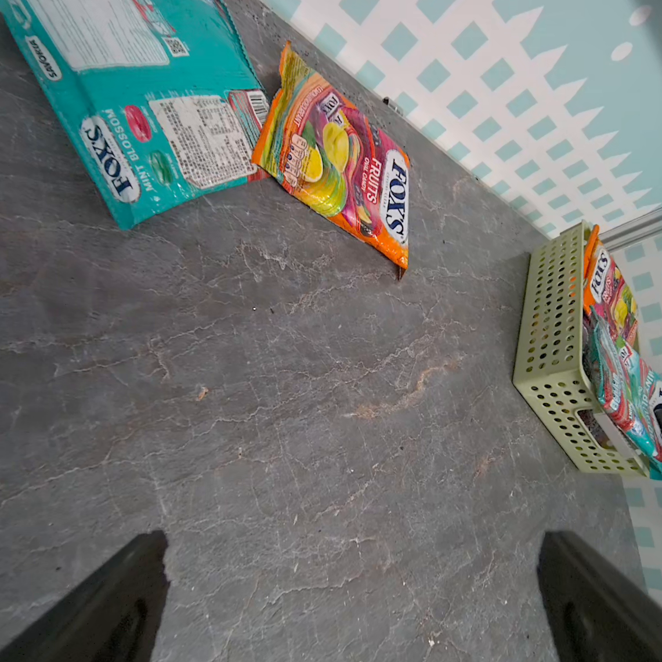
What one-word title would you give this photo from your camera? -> Candy
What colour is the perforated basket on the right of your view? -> Pale olive green
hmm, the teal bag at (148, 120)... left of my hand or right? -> Left
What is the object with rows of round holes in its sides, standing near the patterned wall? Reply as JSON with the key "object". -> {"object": "plastic basket"}
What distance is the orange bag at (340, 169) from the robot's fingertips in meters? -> Approximately 0.295 metres
